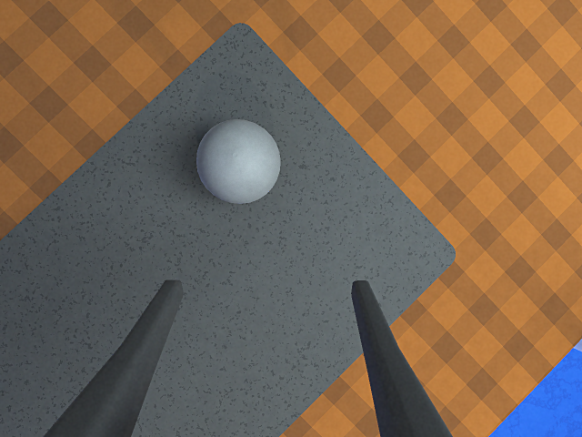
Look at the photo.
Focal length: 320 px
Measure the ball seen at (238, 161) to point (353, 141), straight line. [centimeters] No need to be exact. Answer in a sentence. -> The vector from the ball seen at (238, 161) to point (353, 141) has a length of 12 centimeters.
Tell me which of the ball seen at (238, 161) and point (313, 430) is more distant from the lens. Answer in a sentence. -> Of the ball seen at (238, 161) and point (313, 430), the one farther from the camera is point (313, 430).
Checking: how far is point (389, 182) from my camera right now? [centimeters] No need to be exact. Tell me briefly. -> The distance between the lens and point (389, 182) is 30 centimeters.
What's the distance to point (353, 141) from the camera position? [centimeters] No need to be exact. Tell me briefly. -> Point (353, 141) sits 30 centimeters from the camera.
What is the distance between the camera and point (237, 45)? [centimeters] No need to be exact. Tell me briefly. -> From the lens, point (237, 45) is about 29 centimeters away.
